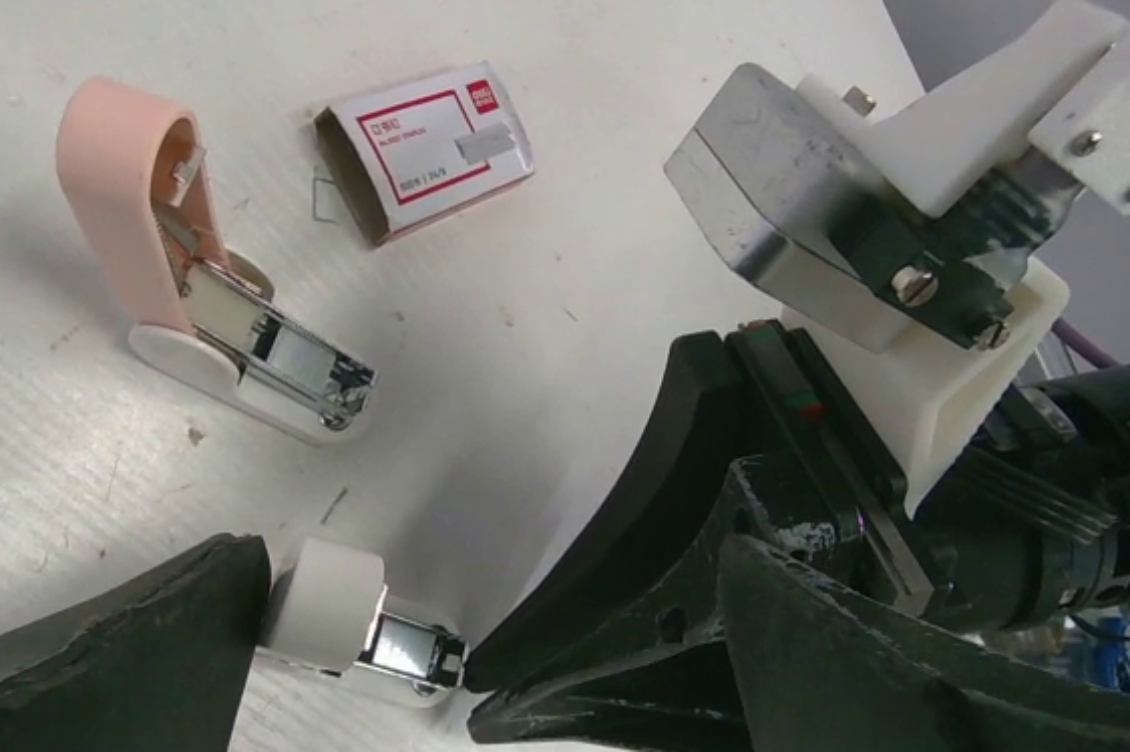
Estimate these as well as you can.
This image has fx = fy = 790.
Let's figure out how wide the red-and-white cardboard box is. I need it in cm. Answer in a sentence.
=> The width across the red-and-white cardboard box works out to 3.8 centimeters.
